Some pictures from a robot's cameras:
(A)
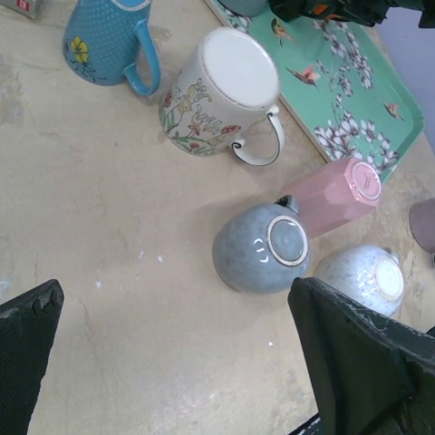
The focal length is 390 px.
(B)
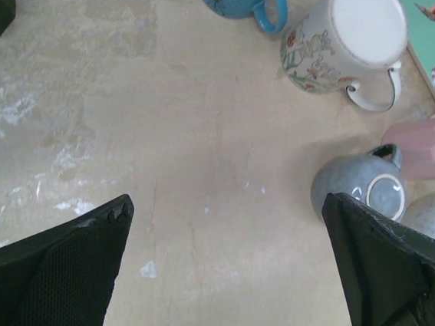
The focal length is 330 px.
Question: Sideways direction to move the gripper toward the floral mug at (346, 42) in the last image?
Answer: right

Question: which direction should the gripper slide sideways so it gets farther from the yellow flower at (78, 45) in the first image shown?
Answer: right

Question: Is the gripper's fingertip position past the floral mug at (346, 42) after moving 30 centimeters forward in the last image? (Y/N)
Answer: Y

